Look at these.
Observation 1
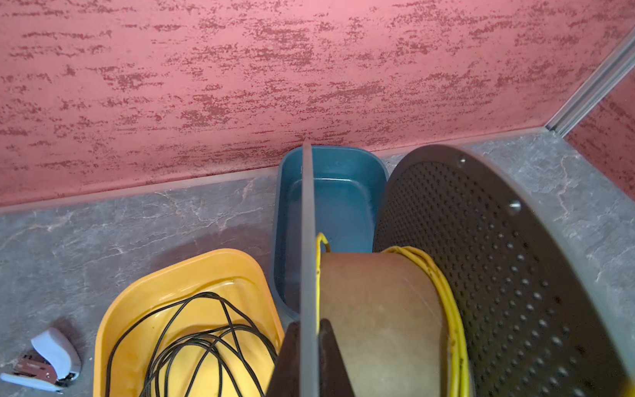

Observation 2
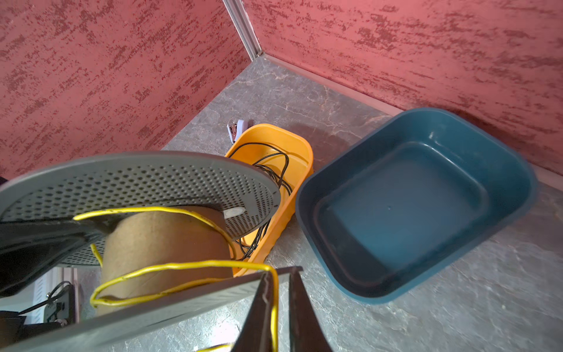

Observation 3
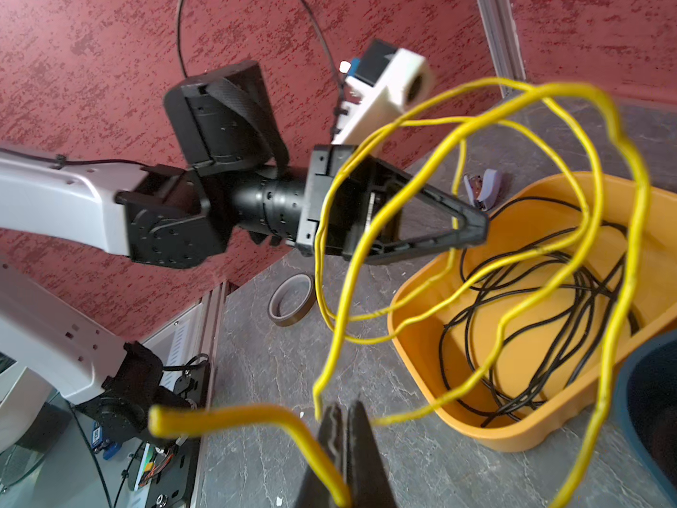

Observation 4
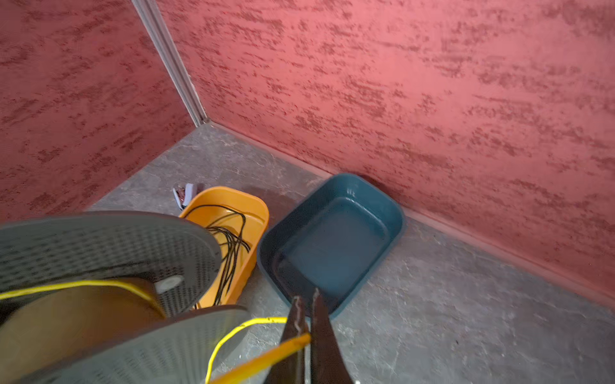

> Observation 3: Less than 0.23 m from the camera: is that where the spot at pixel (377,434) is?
No.
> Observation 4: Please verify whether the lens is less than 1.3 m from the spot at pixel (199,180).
Yes.
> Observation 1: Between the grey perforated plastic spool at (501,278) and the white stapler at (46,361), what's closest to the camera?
grey perforated plastic spool
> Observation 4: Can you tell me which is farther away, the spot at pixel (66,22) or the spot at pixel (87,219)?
spot at pixel (66,22)
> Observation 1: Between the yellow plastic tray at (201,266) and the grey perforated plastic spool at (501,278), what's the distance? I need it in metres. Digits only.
0.298
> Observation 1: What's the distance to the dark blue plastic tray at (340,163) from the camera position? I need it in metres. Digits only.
0.433
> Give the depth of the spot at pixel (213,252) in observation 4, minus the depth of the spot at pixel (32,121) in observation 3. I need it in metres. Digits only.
-0.336
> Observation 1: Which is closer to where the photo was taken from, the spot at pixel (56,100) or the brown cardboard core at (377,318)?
brown cardboard core at (377,318)
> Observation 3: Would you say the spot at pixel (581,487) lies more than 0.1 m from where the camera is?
Yes.
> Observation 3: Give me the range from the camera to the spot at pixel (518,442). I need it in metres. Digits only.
0.228
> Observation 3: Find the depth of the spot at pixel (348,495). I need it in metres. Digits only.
0.065
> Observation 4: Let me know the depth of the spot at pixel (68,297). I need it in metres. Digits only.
0.123
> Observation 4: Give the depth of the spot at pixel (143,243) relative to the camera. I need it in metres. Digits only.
0.137
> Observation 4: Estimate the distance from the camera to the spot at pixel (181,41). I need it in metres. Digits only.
0.543
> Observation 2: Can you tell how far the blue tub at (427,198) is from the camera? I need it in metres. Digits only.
0.283
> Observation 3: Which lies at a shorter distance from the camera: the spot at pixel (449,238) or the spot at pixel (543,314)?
spot at pixel (449,238)
